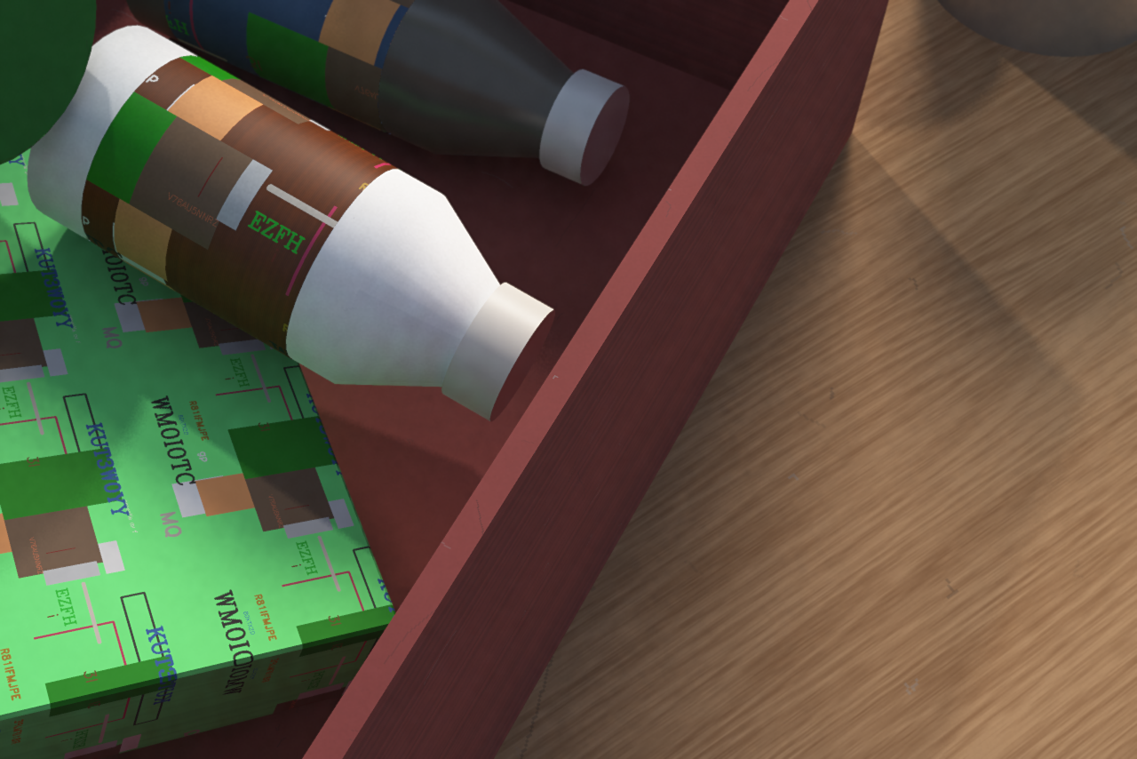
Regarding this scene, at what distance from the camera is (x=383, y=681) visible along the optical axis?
0.739 ft

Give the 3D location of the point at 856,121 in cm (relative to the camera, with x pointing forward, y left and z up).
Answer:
(44.3, -9.0, 8.0)

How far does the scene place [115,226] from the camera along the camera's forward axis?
1.059ft

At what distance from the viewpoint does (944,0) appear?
0.47 metres

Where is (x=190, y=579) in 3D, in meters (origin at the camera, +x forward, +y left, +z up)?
(0.308, 0.082, -0.043)

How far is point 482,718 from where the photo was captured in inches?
12.05

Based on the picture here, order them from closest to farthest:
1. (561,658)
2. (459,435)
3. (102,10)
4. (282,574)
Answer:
1. (282,574)
2. (561,658)
3. (459,435)
4. (102,10)

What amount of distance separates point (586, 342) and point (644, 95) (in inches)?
8.02

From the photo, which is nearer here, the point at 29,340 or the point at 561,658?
the point at 29,340

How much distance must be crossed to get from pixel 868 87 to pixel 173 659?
279mm

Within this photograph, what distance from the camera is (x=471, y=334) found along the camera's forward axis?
12.51 inches

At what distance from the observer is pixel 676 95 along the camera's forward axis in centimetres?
44.4

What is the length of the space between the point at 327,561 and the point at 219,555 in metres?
0.02

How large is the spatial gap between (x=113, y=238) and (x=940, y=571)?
22.0cm

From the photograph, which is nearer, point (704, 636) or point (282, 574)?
point (282, 574)

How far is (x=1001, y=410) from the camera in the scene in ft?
1.28

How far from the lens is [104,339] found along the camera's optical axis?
337mm

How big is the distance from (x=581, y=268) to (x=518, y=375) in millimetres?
84

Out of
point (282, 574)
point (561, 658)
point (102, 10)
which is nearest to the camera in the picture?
point (282, 574)

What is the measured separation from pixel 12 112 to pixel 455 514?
0.14 m

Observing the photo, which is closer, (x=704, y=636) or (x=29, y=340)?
(x=29, y=340)

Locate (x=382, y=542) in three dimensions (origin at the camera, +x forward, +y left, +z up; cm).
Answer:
(36.5, 4.8, -4.2)

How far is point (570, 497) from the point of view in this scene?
290 mm
